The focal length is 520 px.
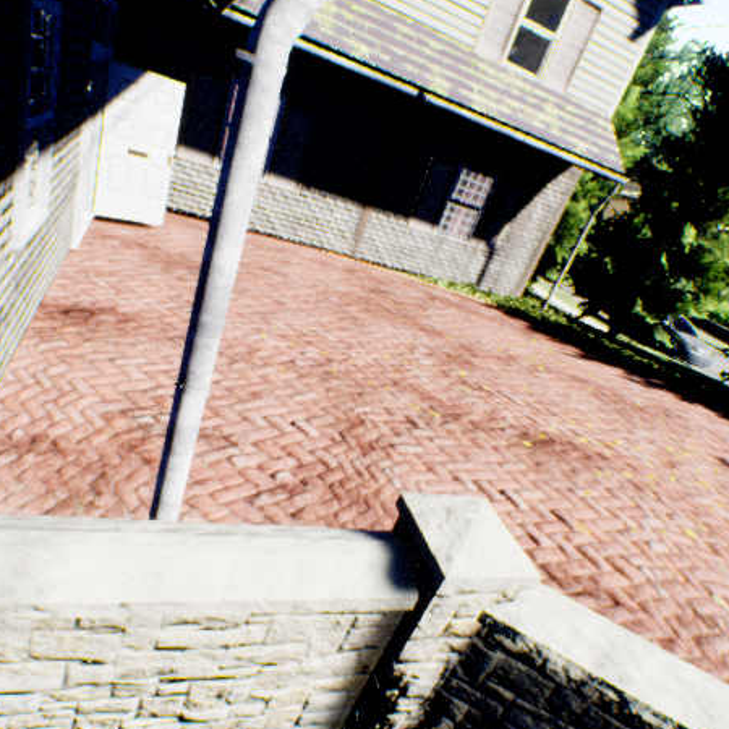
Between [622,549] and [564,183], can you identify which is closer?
[622,549]

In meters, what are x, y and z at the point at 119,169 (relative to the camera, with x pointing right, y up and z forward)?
(-3.85, 3.03, 8.11)

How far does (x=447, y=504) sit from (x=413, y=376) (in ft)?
14.5

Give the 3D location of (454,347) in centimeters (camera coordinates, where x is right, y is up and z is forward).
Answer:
(137, 24, 811)

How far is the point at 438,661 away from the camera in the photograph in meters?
2.15

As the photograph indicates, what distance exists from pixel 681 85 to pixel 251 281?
276 ft

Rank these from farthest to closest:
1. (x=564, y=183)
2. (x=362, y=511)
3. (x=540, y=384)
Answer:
(x=564, y=183) → (x=540, y=384) → (x=362, y=511)

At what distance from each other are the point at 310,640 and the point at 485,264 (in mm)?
12069

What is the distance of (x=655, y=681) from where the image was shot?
1.97 m

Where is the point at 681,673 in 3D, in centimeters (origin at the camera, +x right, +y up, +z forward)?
(123, -120, 201)

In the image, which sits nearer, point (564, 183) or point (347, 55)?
point (347, 55)

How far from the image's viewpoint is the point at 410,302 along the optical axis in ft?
32.5

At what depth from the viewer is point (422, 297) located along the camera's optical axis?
10.5m

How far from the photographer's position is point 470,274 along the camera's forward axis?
13.1 m

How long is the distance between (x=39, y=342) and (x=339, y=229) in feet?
25.6

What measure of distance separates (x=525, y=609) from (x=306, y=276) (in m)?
7.89

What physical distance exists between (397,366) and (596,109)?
912 cm

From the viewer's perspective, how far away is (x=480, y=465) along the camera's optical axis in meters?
4.91

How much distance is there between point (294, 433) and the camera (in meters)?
4.52

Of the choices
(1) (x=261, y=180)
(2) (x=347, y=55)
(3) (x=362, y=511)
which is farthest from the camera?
(1) (x=261, y=180)

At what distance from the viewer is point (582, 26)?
11.1 meters

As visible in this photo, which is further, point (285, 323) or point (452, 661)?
point (285, 323)

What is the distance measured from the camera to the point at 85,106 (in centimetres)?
605
